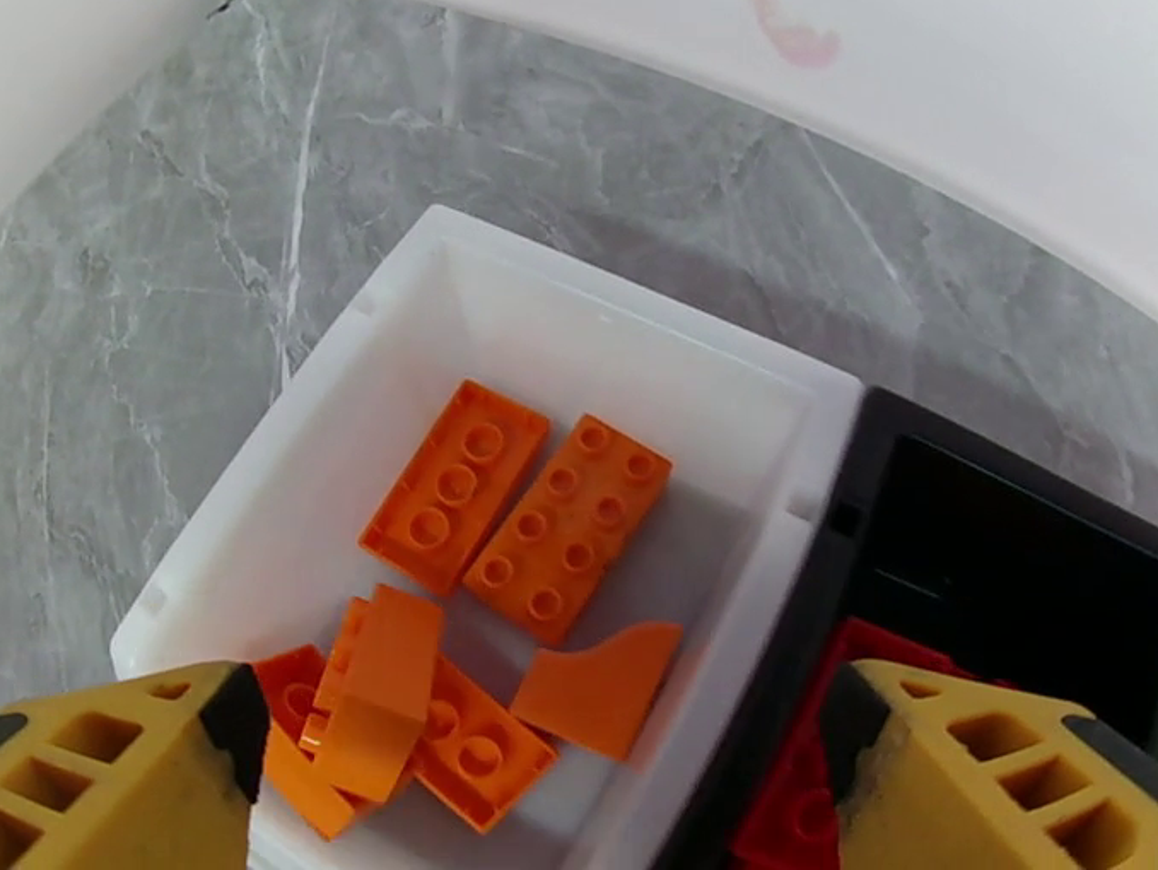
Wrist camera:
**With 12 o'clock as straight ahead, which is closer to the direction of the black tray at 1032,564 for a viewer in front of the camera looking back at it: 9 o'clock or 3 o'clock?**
9 o'clock

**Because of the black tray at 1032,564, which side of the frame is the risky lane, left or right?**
right

